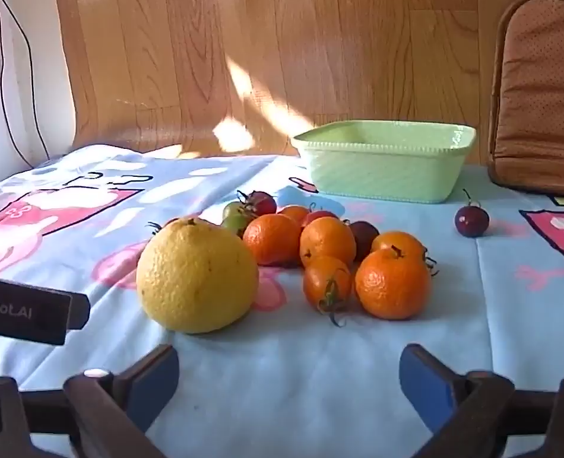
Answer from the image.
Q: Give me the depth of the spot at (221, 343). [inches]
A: Around 8.8 in
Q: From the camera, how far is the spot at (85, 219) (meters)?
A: Around 0.417 m
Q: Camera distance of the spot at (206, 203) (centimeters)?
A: Around 41.9 cm
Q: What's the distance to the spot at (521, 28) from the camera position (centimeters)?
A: Around 44.3 cm
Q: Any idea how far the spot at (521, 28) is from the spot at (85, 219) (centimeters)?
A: Around 54.4 cm
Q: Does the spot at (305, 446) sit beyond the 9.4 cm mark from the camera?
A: Yes
